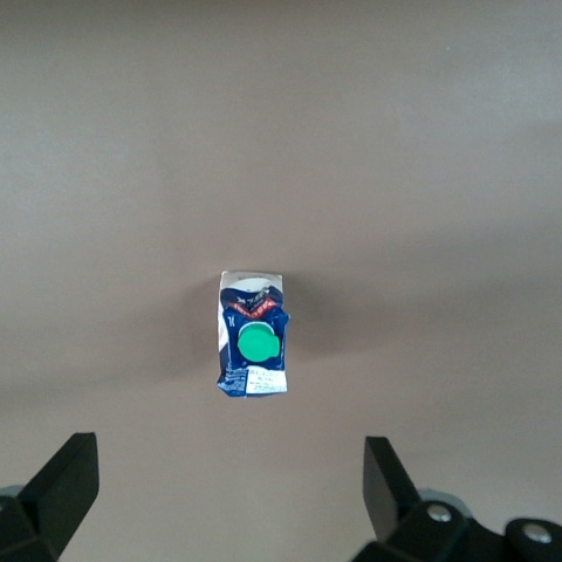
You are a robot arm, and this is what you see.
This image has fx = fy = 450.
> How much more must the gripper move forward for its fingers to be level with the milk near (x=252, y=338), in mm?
227
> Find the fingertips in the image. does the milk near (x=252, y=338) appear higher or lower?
higher
